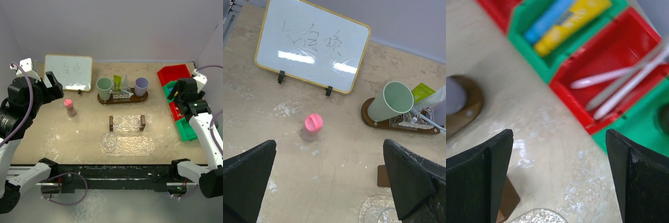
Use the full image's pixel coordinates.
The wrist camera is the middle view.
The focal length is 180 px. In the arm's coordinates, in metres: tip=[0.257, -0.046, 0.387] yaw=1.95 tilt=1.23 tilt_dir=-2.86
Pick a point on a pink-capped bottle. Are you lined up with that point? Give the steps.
Pink-capped bottle: at (312, 127)
Going straight down, the gripper lands at: (298, 172)
Gap right in the picture ≈ 0.015 m
Gap up in the picture ≈ 0.088 m
Picture right, in the arm's axes = (cos(yaw), sin(yaw)) = (cos(1.95), sin(1.95)) = (-0.370, 0.929)
Picture up, in the arm's axes = (-sin(yaw), cos(yaw)) = (-0.929, -0.370)
Move = gap right × picture right + gap up × picture up = 0.015 × (-0.370, 0.929) + 0.088 × (-0.929, -0.370) = (-0.087, -0.019) m
Target = tip + move = (0.257, -0.046) + (-0.087, -0.019) = (0.170, -0.065) m
Distance to move = √((-0.087)² + (-0.019)²) = 0.089 m
Lined up (within 0.02 m)? 0.089 ≥ 0.02, so no
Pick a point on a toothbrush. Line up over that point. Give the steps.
Toothbrush: at (430, 123)
Going straight down, the gripper lands at: (298, 172)
Gap right in the picture ≈ 0.347 m
Gap up in the picture ≈ 0.129 m
Picture right, in the arm's axes = (cos(yaw), sin(yaw)) = (cos(1.95), sin(1.95)) = (-0.370, 0.929)
Picture up, in the arm's axes = (-sin(yaw), cos(yaw)) = (-0.929, -0.370)
Move = gap right × picture right + gap up × picture up = 0.347 × (-0.370, 0.929) + 0.129 × (-0.929, -0.370) = (-0.248, 0.275) m
Target = tip + move = (0.257, -0.046) + (-0.248, 0.275) = (0.009, 0.229) m
Distance to move = √((-0.248)² + 0.275²) = 0.370 m
Lined up already (within 0.02 m)? 0.370 ≥ 0.02, so no
